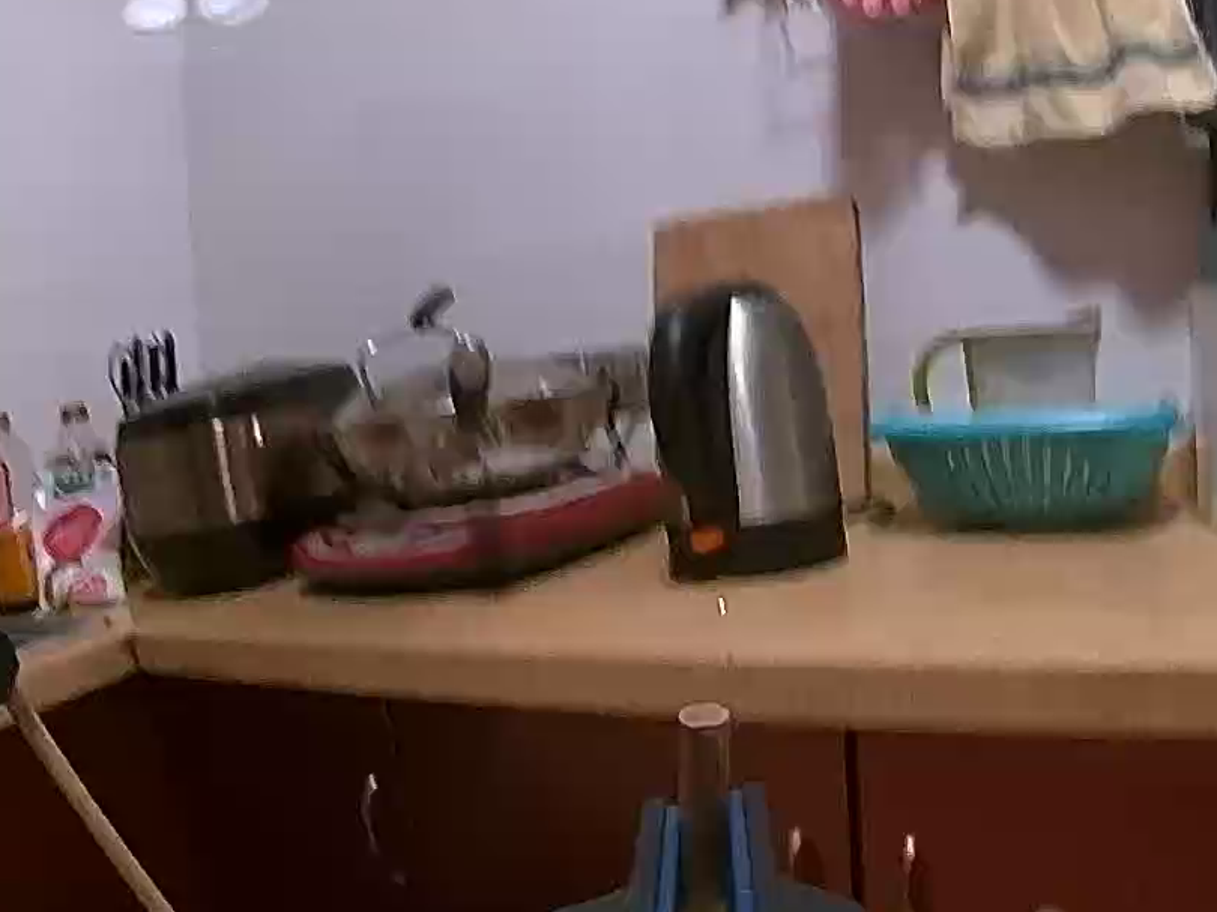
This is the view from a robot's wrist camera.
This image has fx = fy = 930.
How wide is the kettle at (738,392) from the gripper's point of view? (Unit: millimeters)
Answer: 136
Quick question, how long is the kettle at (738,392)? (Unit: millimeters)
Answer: 221
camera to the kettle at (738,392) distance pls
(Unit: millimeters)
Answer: 669
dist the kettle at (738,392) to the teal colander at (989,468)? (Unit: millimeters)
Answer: 225
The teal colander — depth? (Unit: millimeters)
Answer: 734
